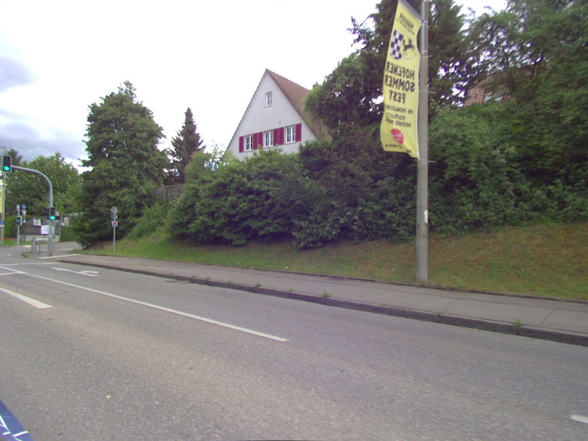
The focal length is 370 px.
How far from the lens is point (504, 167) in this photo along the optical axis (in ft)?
36.1

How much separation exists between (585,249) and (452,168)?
3.61 m

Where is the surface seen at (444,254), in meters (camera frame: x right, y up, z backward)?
(4.31, -0.94, -10.68)

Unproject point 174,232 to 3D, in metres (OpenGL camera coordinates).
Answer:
(-6.54, -0.64, -19.85)

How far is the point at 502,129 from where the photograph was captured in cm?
1132

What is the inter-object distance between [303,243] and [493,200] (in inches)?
242

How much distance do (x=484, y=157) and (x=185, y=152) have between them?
29.1 meters

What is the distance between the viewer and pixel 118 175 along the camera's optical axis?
25577mm

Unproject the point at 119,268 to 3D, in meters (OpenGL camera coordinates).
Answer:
(-7.16, -1.91, -14.76)

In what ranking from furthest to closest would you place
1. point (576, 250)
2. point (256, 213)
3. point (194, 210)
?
1. point (194, 210)
2. point (256, 213)
3. point (576, 250)

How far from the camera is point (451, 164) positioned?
36.2 feet

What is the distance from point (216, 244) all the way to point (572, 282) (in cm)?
1369

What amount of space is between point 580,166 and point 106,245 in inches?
1058

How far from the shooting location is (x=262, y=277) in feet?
38.0

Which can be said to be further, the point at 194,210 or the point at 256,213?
the point at 194,210

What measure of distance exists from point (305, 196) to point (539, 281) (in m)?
7.89

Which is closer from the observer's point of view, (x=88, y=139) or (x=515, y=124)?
(x=515, y=124)

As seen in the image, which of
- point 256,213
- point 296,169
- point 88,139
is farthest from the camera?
point 88,139

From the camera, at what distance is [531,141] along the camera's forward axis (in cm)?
1089

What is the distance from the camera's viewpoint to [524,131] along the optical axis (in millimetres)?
10814

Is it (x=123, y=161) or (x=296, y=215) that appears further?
(x=123, y=161)

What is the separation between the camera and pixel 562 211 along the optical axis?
1022 cm

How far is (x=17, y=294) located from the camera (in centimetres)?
819
